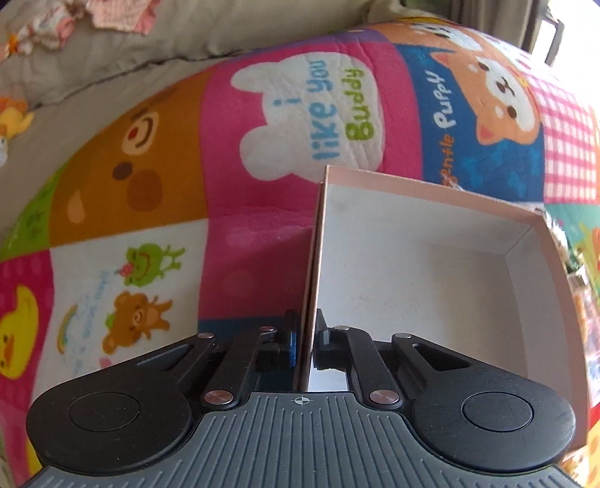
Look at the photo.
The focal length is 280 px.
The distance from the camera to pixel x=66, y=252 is 217 millimeters.
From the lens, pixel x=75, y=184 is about 219 millimeters away.
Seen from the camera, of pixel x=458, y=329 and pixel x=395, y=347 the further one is pixel x=458, y=329.
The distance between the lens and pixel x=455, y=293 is 189 millimeters.
